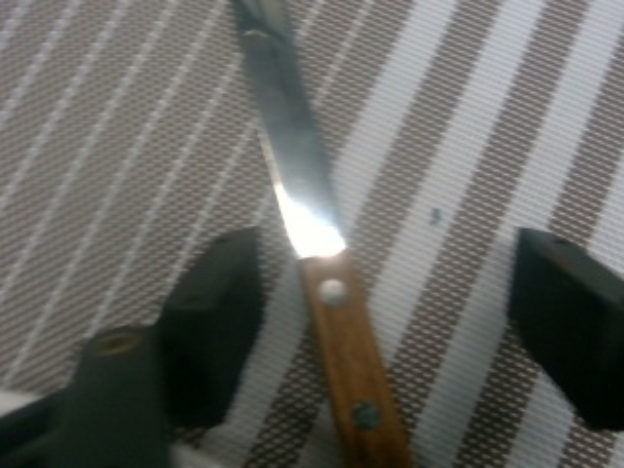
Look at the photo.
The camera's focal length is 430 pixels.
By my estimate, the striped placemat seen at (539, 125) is 10.9 cm from the camera.
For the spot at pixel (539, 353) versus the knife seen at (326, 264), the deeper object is the knife seen at (326, 264).
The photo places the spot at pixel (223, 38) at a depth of 12.2 cm.
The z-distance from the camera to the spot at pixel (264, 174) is 11.4 cm.
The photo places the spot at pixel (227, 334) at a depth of 7.2 cm.
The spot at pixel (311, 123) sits 11.4 cm from the camera.
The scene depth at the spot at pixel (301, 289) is 10.8 cm.
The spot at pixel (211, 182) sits 11.5 cm from the camera.
